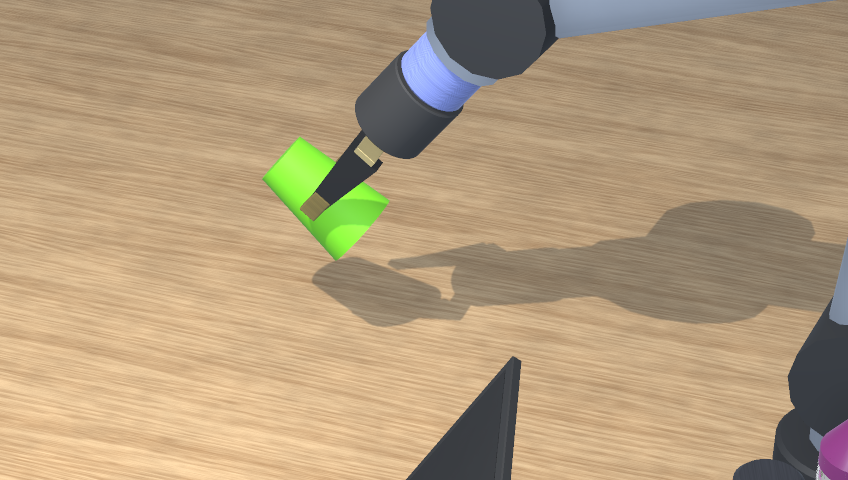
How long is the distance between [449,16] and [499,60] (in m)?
0.053

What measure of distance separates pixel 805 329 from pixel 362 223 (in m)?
0.432

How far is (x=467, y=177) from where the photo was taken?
2280mm

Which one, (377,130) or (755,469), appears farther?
(377,130)

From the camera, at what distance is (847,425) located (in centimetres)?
169.3

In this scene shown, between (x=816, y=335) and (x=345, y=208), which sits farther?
(x=345, y=208)

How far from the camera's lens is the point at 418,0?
2.666 m

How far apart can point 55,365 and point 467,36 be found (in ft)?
1.615

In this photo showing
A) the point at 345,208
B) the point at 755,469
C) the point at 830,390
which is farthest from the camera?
the point at 345,208

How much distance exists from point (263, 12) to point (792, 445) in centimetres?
104.3

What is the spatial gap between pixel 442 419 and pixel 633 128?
0.595 m

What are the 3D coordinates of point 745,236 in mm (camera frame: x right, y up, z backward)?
(318, 3, -2187)

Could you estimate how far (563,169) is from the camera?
7.546 ft

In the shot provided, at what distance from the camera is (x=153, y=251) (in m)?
2.135

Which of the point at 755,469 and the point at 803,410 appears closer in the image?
the point at 755,469

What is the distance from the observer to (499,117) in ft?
7.875

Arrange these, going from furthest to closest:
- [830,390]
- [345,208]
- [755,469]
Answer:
[345,208], [830,390], [755,469]

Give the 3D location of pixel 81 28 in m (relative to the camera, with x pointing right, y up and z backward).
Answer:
(-0.398, 0.246, -2.574)

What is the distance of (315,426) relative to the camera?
6.189ft

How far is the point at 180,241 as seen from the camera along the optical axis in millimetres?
2153

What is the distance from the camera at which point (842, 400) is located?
68.97 inches

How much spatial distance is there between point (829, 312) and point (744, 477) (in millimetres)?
228

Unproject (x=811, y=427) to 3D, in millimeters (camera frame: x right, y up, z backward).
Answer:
(311, -150, -1776)
